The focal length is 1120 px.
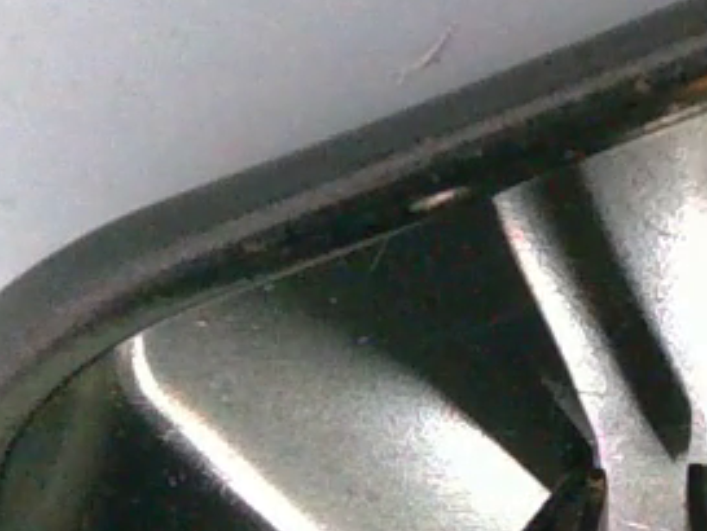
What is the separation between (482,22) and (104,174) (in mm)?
34

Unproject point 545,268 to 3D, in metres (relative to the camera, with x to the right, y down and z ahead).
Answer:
(0.020, 0.000, 0.117)

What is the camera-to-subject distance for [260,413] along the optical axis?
12.6 centimetres

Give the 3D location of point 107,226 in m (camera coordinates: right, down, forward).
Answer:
(-0.019, -0.003, 0.097)

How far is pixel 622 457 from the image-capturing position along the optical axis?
0.142 m

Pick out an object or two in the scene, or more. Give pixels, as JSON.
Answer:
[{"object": "tray", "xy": [195, 249]}]

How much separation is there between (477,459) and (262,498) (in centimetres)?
2.6

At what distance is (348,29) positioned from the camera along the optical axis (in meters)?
0.093

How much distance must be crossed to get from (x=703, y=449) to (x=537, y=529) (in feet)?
0.141

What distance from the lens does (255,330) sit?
117mm

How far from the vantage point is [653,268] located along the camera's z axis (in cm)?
11.9

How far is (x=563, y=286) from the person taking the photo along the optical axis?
0.119 m

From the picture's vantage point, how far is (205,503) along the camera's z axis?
0.434 ft

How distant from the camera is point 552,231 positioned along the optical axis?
0.372 ft
